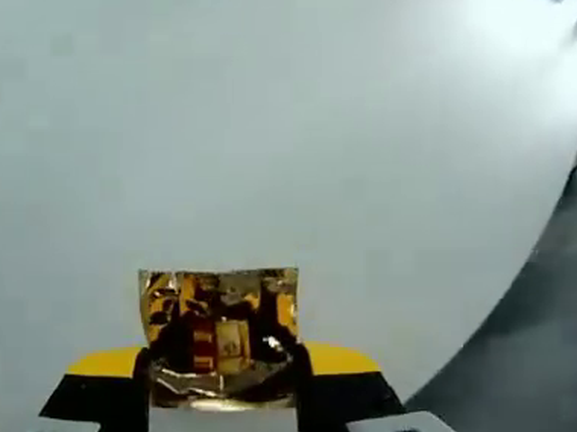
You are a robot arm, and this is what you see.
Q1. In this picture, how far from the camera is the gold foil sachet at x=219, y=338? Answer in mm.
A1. 114mm

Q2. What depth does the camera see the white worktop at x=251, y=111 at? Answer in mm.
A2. 201mm

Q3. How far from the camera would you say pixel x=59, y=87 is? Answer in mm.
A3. 178mm

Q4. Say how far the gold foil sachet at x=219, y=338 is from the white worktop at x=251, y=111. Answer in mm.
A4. 144mm

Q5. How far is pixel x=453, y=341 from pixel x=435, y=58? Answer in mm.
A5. 237mm

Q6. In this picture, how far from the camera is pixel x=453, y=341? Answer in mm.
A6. 192mm

